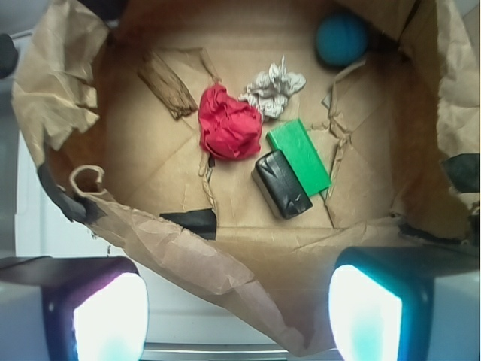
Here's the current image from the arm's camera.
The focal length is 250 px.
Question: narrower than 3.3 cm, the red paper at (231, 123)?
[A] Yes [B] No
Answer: B

